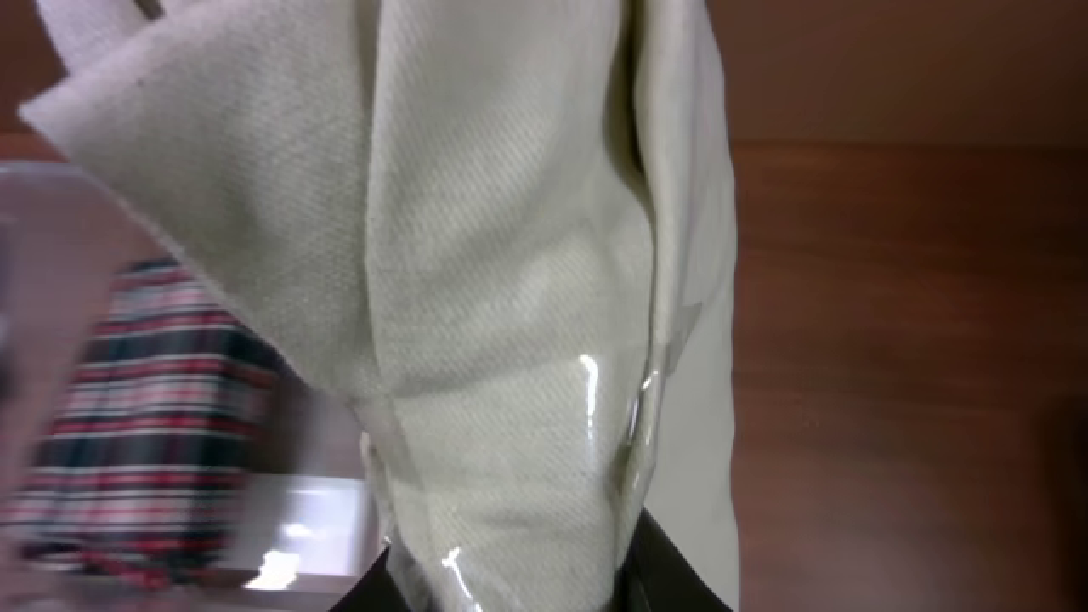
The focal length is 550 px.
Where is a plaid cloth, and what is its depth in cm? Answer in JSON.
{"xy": [126, 500], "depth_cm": 34.5}
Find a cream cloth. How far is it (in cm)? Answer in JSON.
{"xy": [376, 153], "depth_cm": 6.2}
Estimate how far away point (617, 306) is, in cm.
7.5
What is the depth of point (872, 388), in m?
0.445
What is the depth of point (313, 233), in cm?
6.4
